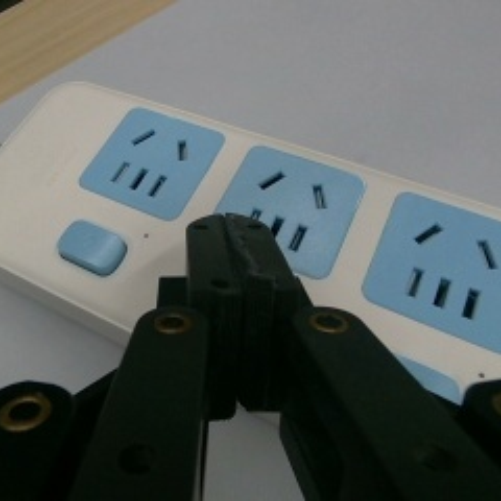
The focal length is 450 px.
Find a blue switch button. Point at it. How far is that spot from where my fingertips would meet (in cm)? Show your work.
Where the fingertips would meet: at (232, 258), depth ~ 11.2 cm
Blue switch button: at (92, 247), depth ~ 12.0 cm
Ahead = object depth - fingertip depth = 12.0 - 11.2 = 0.8 cm
Right of the fingertips ~ -3.6 cm
Down from the fingertips ~ -0.3 cm
Distance = sqrt(ahead**2 + right**2 + down**2) = sqrt(0.8**2 + (-3.6)**2 + (-0.3)**2) = 3.7 cm
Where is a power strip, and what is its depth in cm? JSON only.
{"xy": [470, 282], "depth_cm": 10.7}
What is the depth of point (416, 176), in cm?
15.8
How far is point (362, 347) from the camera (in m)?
0.069
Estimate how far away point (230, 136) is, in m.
0.136
